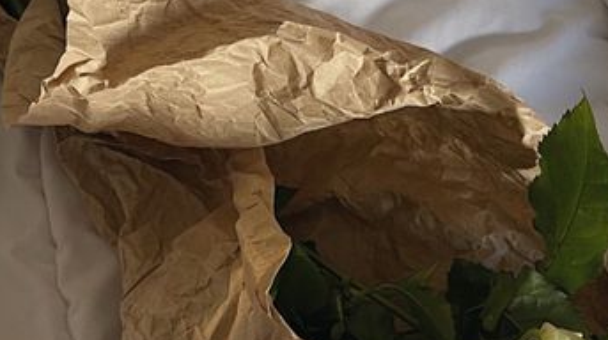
<question>the depth at the crumpled kraft paper, in centimeters?</question>
<answer>110.3 cm</answer>
<question>Tell me how far into the scene the green leaf seen at (576, 200) sits, measured from the camera. (Unit: centimeters)</question>
<answer>102.7 cm</answer>
<question>I need the actual distance from the green leaf seen at (576, 200) to the crumpled kraft paper seen at (213, 225), not the on-screen one. (Unit: centimeters)</question>
<answer>17.3 cm</answer>
